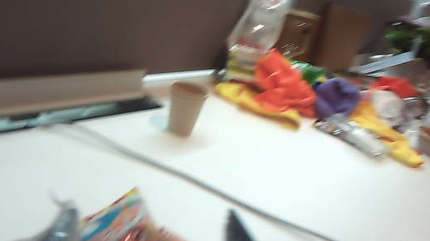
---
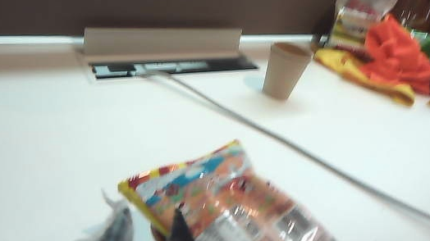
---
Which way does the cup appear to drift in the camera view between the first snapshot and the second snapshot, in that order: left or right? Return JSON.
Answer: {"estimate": "right"}
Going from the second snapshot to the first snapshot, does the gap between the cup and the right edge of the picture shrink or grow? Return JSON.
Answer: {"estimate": "grow"}
